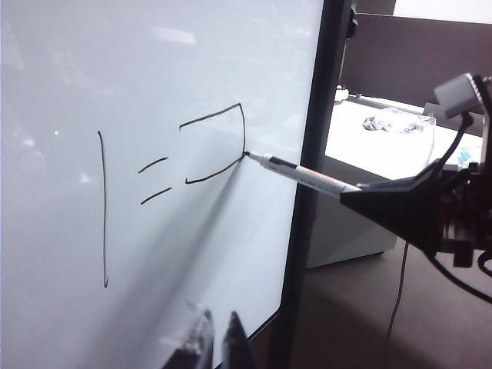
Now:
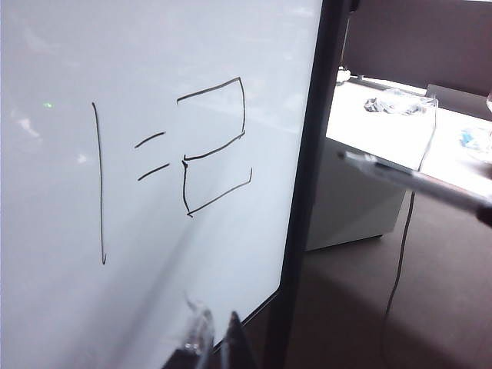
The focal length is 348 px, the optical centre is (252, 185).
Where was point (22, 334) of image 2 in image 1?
[25, 358]
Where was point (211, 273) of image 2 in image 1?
[212, 294]
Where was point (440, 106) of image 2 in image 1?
[437, 124]
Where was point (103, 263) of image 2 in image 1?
[105, 286]
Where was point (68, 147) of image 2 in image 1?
[73, 174]
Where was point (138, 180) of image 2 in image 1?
[140, 204]
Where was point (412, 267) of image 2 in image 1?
[414, 285]
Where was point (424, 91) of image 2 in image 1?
[422, 110]
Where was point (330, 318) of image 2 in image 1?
[332, 337]
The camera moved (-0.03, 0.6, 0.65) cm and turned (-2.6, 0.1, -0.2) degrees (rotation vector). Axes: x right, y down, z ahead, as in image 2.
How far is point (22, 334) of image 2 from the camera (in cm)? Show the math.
In image 1: (25, 358)
Lens distortion: small
Without the rotation = (25, 358) rotated by (2.6, -0.1, 0.2) degrees = (28, 338)
Shift in x = 28 − 22 = 6 px, too small to triangulate
Depth ≈ 24.3 cm
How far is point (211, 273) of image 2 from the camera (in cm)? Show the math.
In image 1: (212, 294)
Lens distortion: small
Without the rotation = (212, 294) rotated by (2.6, -0.1, 0.2) degrees = (212, 277)
Shift in y = 277 − 273 = 4 px, too small to triangulate
Depth ≈ 40.1 cm
